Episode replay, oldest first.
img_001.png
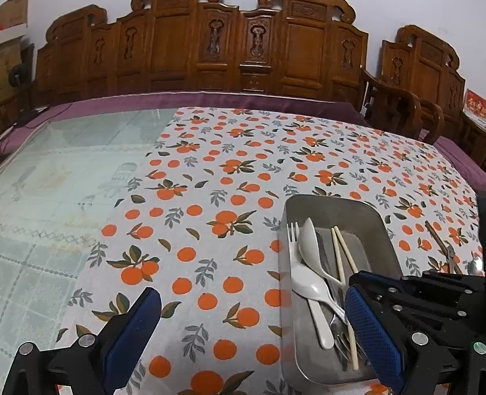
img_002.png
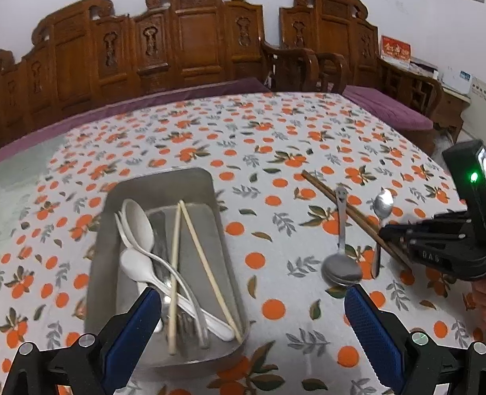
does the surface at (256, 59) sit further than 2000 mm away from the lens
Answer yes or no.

no

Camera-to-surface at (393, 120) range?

890 mm

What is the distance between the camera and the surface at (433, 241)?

169 mm

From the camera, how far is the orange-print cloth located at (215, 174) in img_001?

401 mm

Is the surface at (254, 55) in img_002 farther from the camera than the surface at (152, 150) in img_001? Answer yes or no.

yes

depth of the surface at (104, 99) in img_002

1076 mm

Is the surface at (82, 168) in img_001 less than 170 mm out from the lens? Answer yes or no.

no

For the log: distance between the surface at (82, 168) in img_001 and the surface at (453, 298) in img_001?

587 mm

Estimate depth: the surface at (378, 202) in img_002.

292 mm

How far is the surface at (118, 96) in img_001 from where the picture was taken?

1150 mm

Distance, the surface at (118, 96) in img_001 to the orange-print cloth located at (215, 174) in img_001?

1124 mm

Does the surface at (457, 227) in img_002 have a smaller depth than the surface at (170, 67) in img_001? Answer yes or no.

yes

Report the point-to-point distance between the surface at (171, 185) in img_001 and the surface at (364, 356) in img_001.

348 mm

